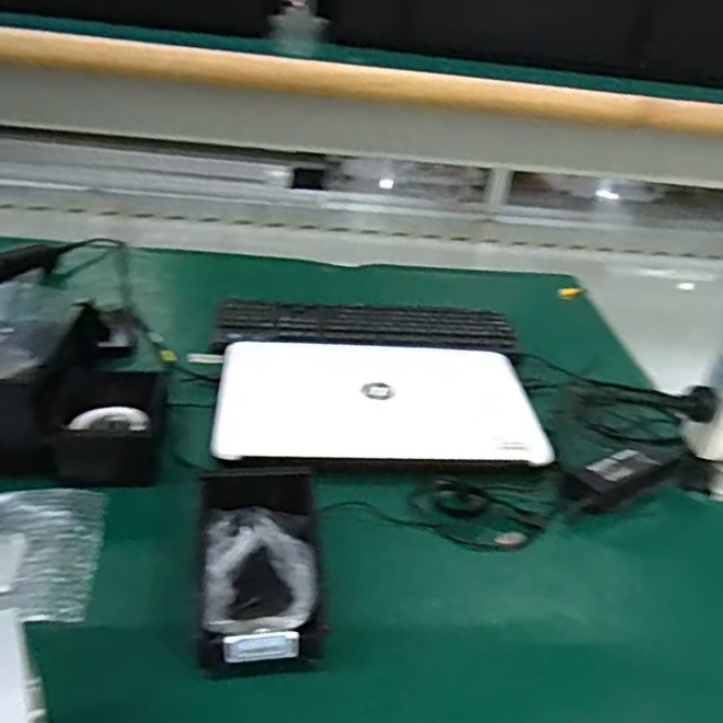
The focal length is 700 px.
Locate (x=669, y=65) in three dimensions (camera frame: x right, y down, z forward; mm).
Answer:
(213, -203, 495)

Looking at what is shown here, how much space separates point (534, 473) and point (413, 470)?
5.79 inches

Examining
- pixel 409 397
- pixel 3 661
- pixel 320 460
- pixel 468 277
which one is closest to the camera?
pixel 3 661

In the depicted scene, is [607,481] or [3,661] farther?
[607,481]

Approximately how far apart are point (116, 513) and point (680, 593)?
0.591 meters

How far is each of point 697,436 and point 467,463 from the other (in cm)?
25.2

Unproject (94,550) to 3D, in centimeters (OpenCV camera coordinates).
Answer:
(-24.8, 17.7, 65.2)

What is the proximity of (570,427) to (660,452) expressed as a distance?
0.361 feet

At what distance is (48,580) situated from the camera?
2.021 feet

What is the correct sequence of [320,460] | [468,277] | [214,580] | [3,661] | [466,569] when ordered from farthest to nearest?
[468,277] > [320,460] > [466,569] > [214,580] > [3,661]

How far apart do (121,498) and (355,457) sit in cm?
25.4

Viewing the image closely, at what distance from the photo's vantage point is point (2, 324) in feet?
2.551

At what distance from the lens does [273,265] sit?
1262 mm

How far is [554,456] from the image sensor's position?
0.809 metres

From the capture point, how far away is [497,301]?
1219mm

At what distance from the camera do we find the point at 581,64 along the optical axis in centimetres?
50.4

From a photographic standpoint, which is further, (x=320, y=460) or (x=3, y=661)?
(x=320, y=460)

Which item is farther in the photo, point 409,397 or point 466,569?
point 409,397

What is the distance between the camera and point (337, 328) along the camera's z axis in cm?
102.3

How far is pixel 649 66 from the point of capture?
49.6cm

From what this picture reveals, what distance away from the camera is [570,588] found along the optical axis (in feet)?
2.248

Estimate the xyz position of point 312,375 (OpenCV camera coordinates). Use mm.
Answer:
(-61, 19, 898)

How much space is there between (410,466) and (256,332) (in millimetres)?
336
